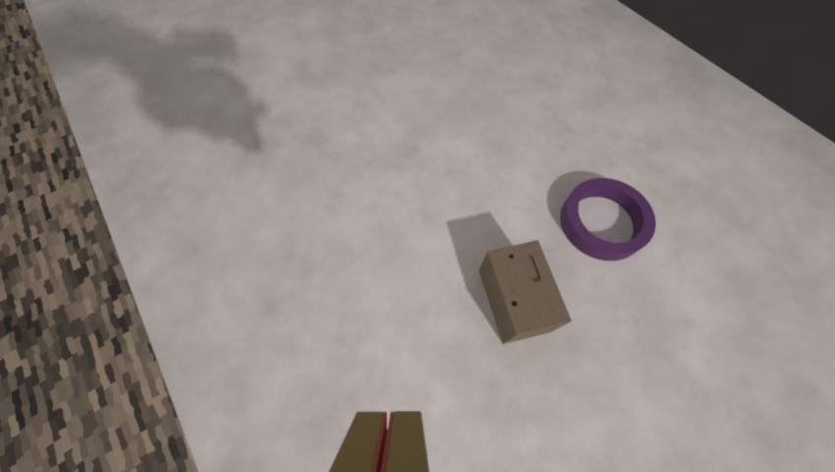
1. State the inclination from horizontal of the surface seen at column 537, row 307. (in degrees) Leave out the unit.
0
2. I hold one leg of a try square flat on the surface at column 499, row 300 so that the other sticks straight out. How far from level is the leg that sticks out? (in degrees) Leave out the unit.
1
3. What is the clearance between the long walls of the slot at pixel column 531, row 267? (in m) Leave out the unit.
0.011
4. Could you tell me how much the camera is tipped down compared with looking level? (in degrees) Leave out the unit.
65
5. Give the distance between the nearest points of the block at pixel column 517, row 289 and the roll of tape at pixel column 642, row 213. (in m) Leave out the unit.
0.064
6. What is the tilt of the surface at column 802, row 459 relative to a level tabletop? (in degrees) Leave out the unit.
0
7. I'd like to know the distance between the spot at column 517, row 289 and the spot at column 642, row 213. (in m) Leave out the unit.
0.202
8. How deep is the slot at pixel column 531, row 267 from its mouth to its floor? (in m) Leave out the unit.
0.004
